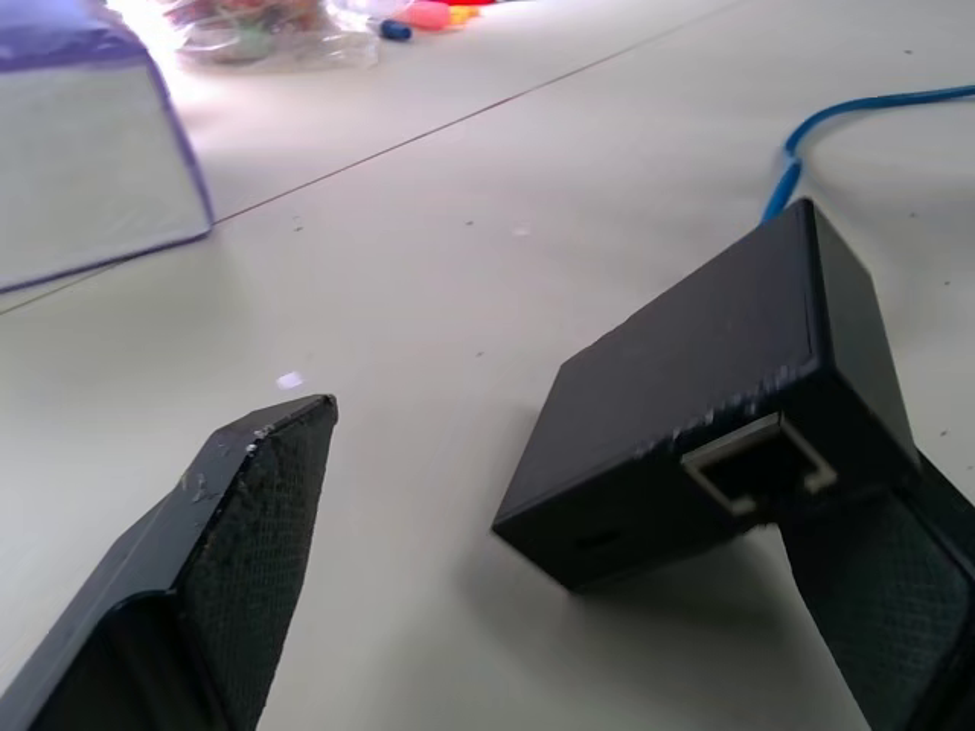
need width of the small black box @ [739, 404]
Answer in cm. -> 5.4 centimetres
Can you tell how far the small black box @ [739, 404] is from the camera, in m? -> 0.066 metres
